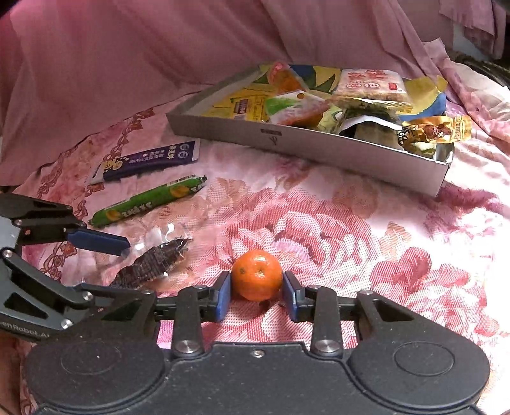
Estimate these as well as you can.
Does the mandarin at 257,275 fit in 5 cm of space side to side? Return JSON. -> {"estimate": true}
